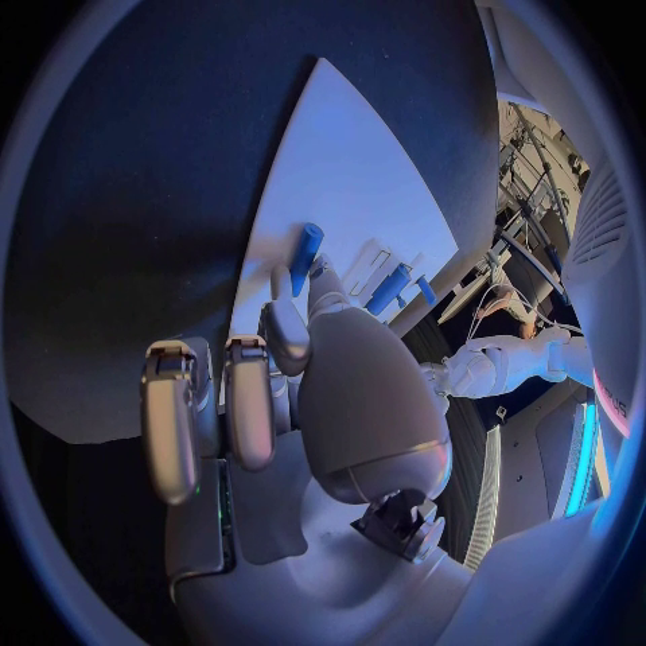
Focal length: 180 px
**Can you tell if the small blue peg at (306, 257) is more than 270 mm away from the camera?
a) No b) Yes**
a) No

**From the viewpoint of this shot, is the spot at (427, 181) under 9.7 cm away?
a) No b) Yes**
a) No

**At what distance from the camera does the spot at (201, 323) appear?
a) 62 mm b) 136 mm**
b) 136 mm

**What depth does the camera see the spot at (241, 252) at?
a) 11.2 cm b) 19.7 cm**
a) 11.2 cm

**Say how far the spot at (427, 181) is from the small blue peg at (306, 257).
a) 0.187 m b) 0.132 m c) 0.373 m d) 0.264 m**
b) 0.132 m

